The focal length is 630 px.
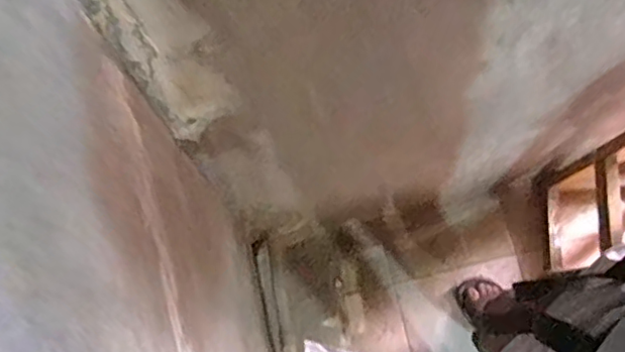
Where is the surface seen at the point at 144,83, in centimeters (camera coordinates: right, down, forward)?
(-17.5, -9.8, 69.4)

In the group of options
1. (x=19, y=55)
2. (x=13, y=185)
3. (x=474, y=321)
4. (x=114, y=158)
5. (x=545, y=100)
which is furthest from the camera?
(x=474, y=321)

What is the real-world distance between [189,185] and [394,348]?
0.73 meters

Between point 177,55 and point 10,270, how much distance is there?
1.205ft

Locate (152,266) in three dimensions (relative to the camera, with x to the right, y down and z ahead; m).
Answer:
(-0.149, 0.087, 0.611)

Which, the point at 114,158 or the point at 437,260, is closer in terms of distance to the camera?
the point at 114,158

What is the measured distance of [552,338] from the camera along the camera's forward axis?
1.560ft

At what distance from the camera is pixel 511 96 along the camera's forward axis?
99.8 cm

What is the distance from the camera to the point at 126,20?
60.0 cm

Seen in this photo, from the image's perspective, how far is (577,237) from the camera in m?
1.40

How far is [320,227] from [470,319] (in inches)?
15.74

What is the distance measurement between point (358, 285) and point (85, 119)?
98.6 cm

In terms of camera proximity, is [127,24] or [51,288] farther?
[127,24]

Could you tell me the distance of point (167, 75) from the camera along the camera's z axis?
27.44 inches

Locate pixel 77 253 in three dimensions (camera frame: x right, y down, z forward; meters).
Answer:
(-0.153, 0.052, 0.432)

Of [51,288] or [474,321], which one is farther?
[474,321]

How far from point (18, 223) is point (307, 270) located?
1084mm

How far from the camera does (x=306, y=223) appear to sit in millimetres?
1384

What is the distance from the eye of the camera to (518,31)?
0.78 metres

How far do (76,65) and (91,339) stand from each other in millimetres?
233

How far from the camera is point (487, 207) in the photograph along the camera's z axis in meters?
1.44

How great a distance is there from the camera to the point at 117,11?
23.10 inches

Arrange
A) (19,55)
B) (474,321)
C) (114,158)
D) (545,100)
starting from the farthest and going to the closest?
(474,321), (545,100), (114,158), (19,55)
